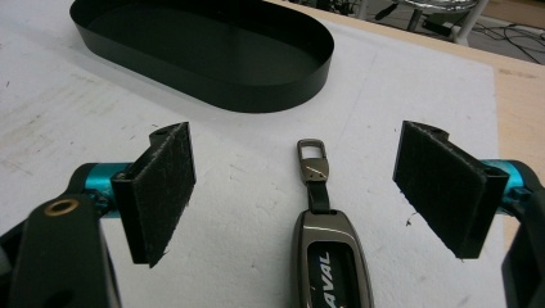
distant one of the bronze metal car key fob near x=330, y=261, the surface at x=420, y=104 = surface at x=420, y=104
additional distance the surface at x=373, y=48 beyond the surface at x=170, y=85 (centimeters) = 7
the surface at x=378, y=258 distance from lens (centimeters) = 16
